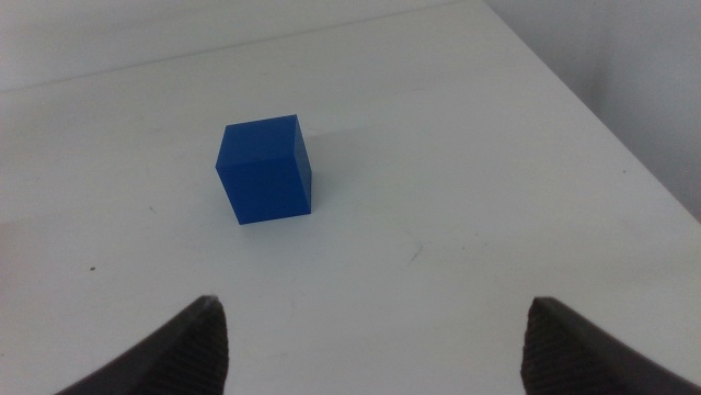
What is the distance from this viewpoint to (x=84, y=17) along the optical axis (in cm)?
57.5

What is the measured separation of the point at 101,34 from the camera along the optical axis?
591 mm

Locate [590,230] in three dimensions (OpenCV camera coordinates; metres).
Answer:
(0.145, 0.018, 0.291)

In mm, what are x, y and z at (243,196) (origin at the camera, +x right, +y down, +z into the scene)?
(-66, -2, 330)

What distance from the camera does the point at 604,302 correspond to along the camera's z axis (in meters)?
0.253

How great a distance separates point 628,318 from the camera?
24.4 centimetres

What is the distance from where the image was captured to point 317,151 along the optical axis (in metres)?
0.404

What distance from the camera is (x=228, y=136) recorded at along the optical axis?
337 mm

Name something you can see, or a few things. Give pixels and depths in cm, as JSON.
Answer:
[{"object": "table", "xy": [460, 165], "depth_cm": 36.1}, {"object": "blue cube", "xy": [263, 169], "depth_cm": 31.6}]

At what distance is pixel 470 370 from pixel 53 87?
0.602 m

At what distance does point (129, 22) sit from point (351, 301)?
0.478 meters

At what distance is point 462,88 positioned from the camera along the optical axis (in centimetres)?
44.7

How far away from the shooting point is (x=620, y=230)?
288mm

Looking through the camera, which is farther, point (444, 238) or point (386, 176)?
point (386, 176)

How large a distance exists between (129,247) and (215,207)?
64 millimetres

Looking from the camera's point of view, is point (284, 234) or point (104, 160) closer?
point (284, 234)

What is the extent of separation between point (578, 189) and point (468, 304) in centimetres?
11.9

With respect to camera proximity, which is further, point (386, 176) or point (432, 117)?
point (432, 117)
